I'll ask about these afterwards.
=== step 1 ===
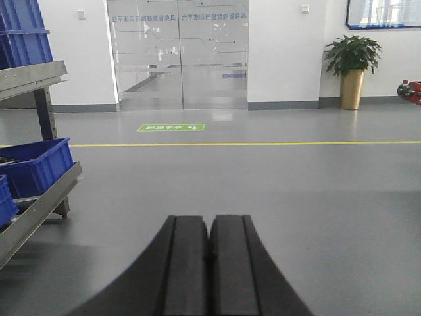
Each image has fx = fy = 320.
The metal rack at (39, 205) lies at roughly 1.31 m from the camera.
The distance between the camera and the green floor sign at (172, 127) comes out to 3.57 m.
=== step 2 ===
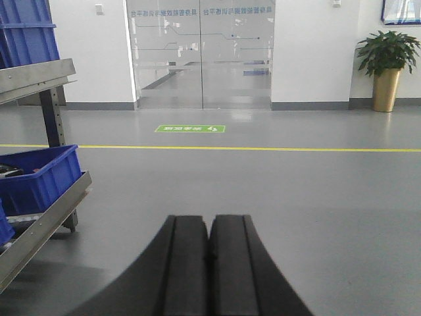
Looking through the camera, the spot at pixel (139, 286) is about 0.09 m away.
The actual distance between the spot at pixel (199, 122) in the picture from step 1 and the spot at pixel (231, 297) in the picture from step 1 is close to 3.64 m.
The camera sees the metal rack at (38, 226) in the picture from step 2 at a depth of 1.15 m.
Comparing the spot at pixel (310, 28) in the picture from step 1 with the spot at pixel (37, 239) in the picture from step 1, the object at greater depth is the spot at pixel (310, 28) in the picture from step 1.
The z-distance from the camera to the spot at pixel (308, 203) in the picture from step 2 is 1.91 m.
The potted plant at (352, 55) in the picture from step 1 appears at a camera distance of 3.84 m.
